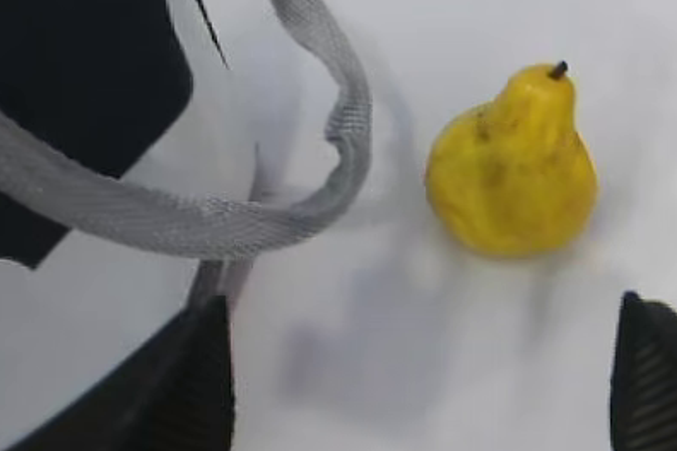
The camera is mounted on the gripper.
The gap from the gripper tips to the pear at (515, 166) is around 221 mm.
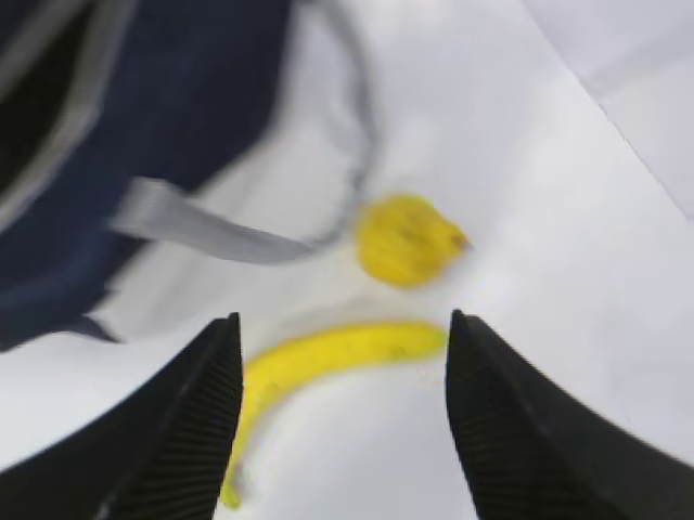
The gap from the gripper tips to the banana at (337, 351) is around 267 mm.
